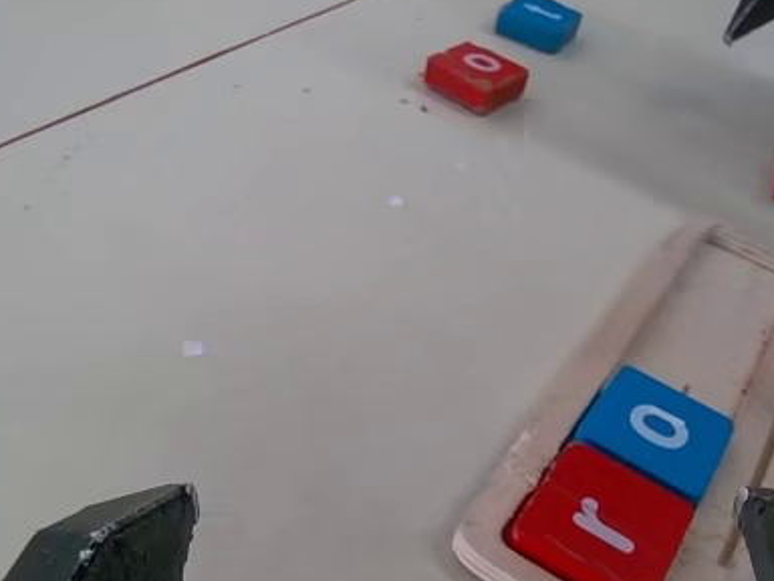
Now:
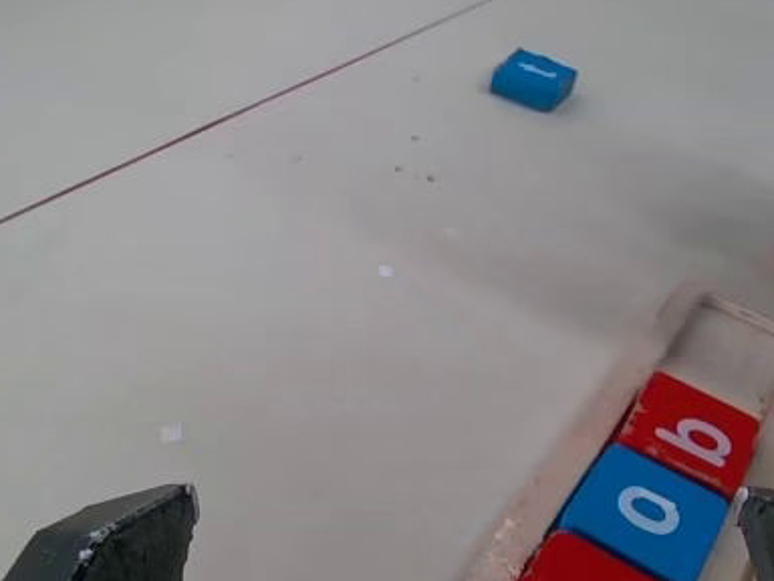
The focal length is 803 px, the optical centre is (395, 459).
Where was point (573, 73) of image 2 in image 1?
[578, 16]
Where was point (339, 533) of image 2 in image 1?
[360, 444]
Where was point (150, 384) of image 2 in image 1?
[169, 300]
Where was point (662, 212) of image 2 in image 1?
[665, 154]
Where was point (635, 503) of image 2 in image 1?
[647, 419]
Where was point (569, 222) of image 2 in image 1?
[575, 161]
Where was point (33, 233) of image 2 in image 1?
[46, 153]
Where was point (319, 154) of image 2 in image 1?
[327, 87]
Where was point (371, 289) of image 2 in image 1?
[383, 218]
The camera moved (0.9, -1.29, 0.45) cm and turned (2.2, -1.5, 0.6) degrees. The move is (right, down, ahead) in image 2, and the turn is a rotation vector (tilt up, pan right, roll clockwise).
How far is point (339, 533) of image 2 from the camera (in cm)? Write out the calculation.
Same point in image 1: (360, 444)
Lens distortion: small
Corrected for the turn = (360, 444) rotated by (-2.2, 1.5, -0.6) degrees = (381, 475)
Shift in y = 475 − 533 = -58 px
Pixels from centre = 475 − 459 = 16 px
Depth = (focal length × move down − pixels from centre × move ahead) / shift = (803 × (-1.29) − 16 × 0.45) / (-58) = (-1035.87 − 7.2) / (-58) = -1043.07 / (-58) = 18.0 cm
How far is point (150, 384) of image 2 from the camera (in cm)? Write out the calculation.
Same point in image 1: (169, 300)
Lens distortion: small
Corrected for the turn = (169, 300) rotated by (-2.2, 1.5, -0.6) degrees = (192, 335)
Shift in y = 335 − 384 = -49 px
Pixels from centre = 335 − 459 = -124 px
Depth = (focal length × move down − pixels from centre × move ahead) / shift = (803 × (-1.29) − (-124) × 0.45) / (-49) = (-1035.87 − (-55.8)) / (-49) = -980.07 / (-49) = 20.0 cm
